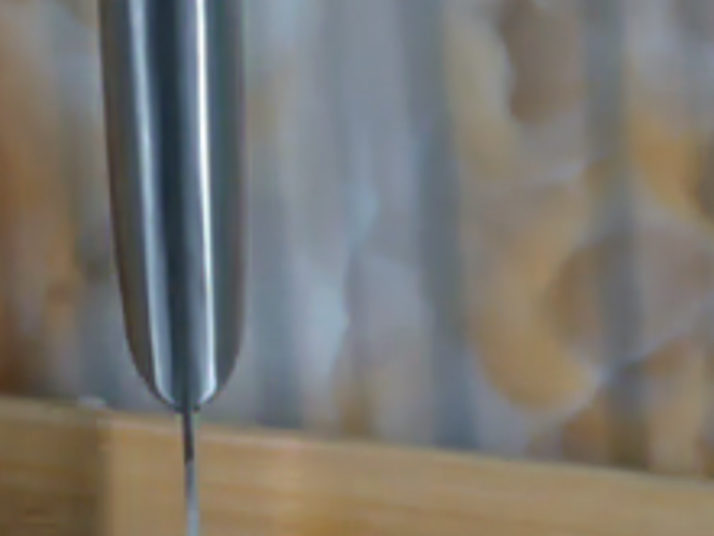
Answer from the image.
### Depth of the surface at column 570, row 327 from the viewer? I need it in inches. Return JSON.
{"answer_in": 13.5}

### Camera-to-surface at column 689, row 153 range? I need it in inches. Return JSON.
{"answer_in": 13.5}

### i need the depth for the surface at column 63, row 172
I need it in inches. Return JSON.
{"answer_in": 12.9}

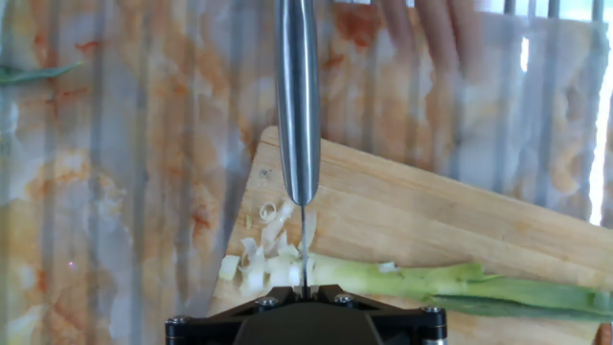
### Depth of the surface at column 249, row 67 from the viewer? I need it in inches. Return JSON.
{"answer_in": 15.3}

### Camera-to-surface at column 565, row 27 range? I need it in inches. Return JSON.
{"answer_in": 15.4}

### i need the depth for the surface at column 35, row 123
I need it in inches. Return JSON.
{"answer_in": 15.2}

